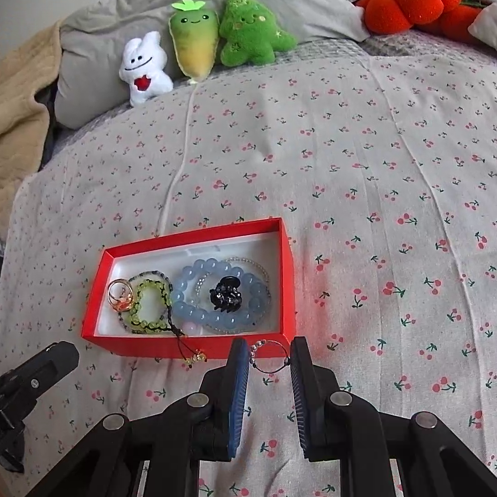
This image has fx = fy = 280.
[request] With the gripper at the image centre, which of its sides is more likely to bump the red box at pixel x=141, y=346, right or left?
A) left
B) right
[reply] A) left
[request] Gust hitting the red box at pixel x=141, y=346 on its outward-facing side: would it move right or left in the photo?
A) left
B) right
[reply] B) right
